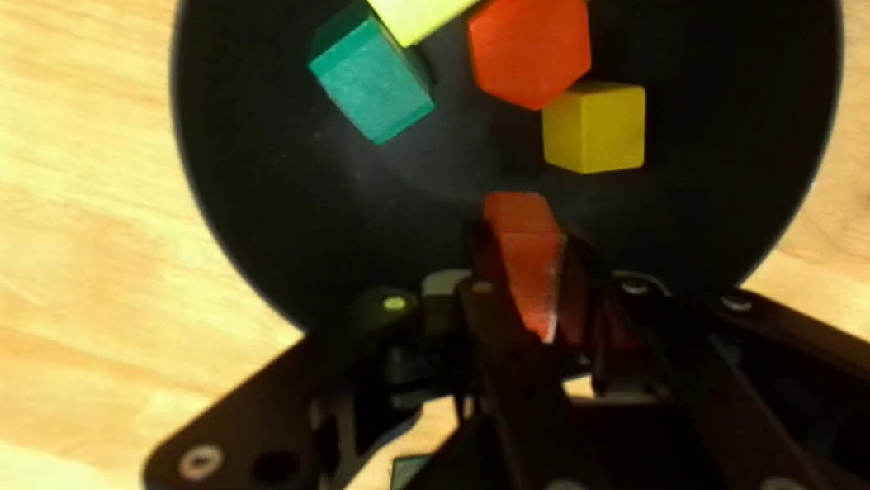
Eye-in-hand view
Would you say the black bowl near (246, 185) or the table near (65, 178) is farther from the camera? the table
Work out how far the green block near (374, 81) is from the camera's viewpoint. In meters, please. 0.180m
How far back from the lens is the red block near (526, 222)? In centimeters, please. 16.2cm
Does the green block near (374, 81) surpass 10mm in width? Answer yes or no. yes
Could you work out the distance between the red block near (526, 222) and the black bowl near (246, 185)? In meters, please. 0.086m
